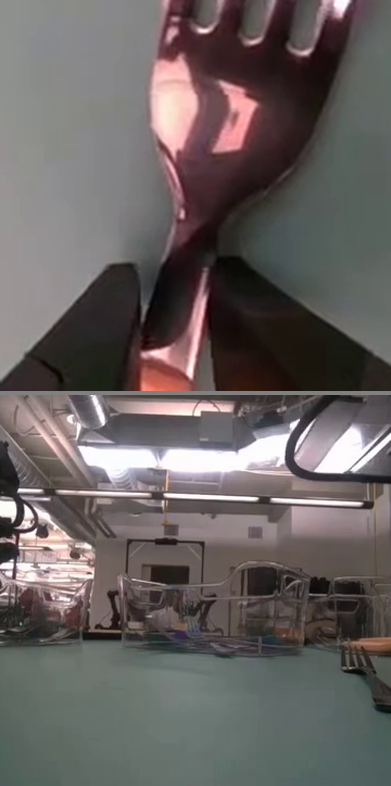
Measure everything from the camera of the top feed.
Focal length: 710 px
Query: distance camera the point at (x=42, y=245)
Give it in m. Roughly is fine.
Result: about 0.11 m
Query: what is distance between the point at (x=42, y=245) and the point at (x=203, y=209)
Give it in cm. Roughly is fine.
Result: about 3 cm
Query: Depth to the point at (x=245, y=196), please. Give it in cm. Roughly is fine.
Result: about 10 cm
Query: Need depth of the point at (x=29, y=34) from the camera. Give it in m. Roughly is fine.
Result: about 0.10 m
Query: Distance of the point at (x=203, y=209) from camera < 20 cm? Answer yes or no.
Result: yes
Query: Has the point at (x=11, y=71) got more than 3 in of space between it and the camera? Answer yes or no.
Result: yes
